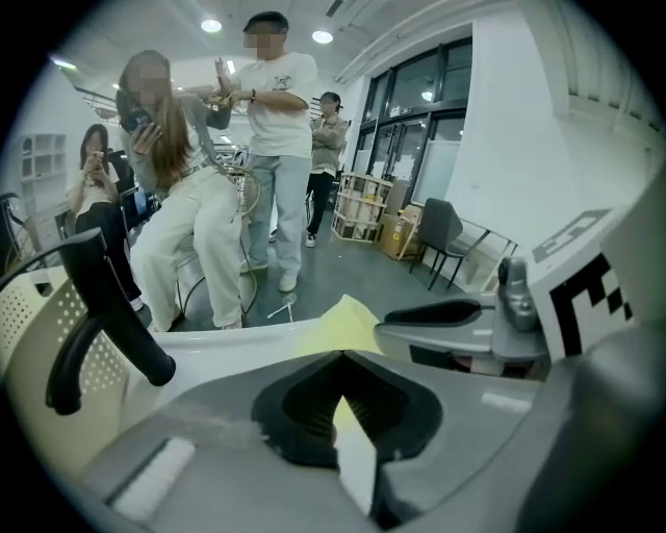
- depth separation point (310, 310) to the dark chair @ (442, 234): 8 inches
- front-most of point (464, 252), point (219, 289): point (219, 289)
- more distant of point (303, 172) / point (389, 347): point (303, 172)
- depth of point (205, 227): 17 inches
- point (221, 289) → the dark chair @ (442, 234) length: 59 inches
